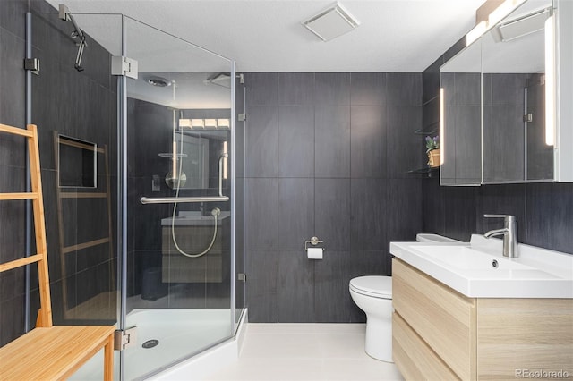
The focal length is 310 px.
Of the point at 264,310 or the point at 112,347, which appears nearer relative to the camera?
the point at 112,347

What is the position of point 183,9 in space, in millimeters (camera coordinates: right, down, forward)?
(-595, -1053, 1810)

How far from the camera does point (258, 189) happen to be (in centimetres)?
278

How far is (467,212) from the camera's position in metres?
2.09

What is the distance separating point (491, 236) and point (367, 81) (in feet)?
5.49

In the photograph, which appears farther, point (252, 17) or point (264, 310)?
point (264, 310)

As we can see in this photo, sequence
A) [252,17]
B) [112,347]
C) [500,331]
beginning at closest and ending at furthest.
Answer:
1. [500,331]
2. [112,347]
3. [252,17]

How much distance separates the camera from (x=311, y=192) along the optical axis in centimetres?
278

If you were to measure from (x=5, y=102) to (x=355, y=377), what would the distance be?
244 centimetres

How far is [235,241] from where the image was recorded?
2346 mm

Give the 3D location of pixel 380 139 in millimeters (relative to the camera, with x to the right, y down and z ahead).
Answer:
(840, -458, 2771)

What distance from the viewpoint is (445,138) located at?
2.07 meters

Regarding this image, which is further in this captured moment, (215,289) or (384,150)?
(384,150)

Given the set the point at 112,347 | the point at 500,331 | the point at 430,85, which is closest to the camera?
the point at 500,331

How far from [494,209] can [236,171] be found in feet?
5.64

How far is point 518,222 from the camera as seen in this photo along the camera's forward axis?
1628 millimetres

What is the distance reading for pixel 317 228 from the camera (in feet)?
9.11

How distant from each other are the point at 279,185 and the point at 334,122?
2.45 feet

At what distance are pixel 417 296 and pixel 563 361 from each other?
1.92 ft

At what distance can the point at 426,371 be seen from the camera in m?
1.48

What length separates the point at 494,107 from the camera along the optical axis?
1.59m

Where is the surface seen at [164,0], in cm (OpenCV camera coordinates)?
(-68, -106, 173)

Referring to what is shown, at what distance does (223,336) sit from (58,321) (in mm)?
984
